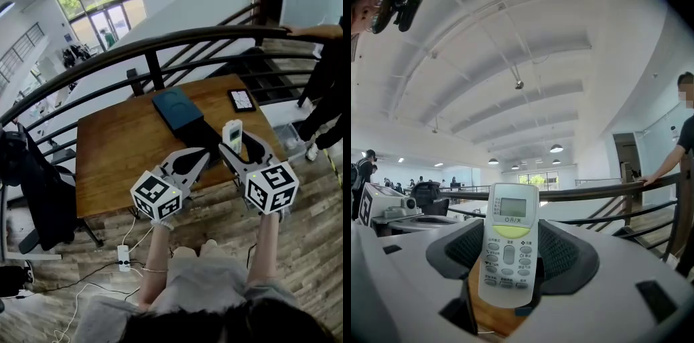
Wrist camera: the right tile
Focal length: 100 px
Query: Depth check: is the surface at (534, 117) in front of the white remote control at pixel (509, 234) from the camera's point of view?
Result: No.
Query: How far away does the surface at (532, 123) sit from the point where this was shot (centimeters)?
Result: ~416.1 centimeters.
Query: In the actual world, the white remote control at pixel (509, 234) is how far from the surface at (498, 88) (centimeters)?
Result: ~345.8 centimeters.
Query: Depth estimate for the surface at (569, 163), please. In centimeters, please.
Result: ~586.9 centimeters.
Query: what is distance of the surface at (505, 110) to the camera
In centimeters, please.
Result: ~316.5 centimeters.
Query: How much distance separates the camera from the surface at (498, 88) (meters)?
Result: ~2.402 meters.
